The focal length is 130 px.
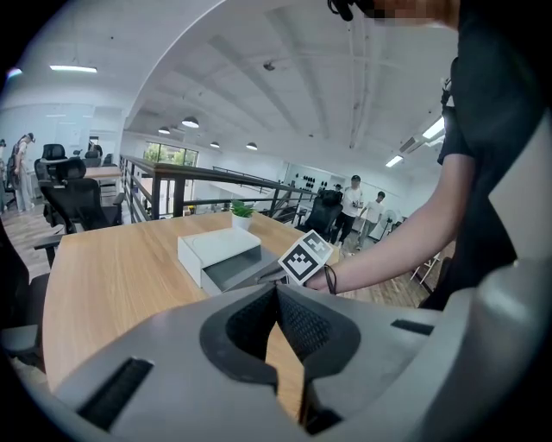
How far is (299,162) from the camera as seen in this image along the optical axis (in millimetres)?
5390

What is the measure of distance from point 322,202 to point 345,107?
3.016m

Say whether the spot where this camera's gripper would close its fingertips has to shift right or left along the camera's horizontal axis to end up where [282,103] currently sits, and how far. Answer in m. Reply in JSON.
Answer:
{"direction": "right", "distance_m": 0.184}

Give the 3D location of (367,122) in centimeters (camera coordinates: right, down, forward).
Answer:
(266.0, -290.6, 277.9)

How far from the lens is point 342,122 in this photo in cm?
332.7

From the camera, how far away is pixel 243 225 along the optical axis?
2.100 ft

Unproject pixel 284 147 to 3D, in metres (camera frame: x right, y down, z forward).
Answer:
(0.348, -3.350, 5.371)

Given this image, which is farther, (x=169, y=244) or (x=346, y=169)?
(x=346, y=169)

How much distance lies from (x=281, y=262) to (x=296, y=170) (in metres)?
5.993

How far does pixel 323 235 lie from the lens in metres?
2.098

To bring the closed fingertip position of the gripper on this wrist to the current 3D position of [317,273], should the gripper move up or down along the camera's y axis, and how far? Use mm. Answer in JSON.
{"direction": "down", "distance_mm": 51}

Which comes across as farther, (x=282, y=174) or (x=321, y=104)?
(x=282, y=174)

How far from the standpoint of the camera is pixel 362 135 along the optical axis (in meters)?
3.411

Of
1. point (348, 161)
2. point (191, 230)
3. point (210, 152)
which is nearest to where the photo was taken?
point (191, 230)

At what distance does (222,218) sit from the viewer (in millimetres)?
775

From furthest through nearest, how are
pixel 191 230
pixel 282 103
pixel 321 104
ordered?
pixel 282 103
pixel 321 104
pixel 191 230

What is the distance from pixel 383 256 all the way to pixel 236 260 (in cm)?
39.5

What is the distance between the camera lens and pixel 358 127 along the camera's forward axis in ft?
10.010

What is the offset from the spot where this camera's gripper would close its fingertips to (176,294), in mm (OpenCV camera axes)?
(-253, 126, 139)

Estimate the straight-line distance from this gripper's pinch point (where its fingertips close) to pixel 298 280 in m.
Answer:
0.141

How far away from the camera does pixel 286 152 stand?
540.8 cm

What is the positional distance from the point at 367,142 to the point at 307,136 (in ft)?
8.126

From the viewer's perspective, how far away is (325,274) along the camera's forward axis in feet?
0.780

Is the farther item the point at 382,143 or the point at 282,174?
the point at 282,174

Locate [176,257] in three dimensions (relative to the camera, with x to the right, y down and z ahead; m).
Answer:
(-0.330, 0.118, 0.361)

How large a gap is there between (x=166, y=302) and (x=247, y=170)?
6.432m

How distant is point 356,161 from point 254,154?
4557mm
